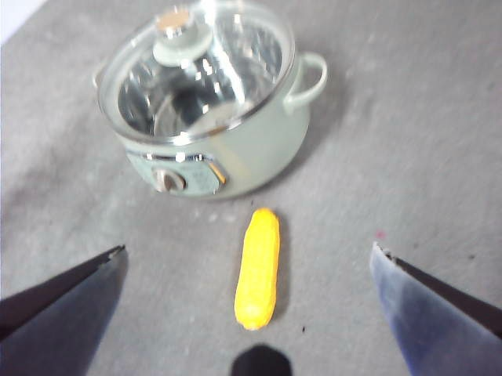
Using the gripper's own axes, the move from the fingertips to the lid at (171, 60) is 9.3 cm to the left, 6.1 cm up and 29.5 cm forward.
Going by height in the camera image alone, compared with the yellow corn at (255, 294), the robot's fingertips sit higher.
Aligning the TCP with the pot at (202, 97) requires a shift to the left.
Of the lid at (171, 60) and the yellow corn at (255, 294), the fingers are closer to the yellow corn.
